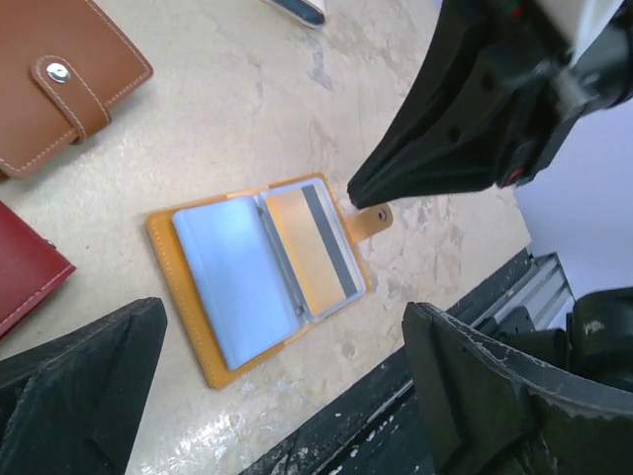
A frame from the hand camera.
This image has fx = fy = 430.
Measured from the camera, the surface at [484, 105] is 18 cm away.
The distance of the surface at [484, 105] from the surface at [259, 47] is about 22 cm.
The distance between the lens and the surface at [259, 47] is 35 cm.
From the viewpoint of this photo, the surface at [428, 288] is 41 cm away.
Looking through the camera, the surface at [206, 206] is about 25 cm away.
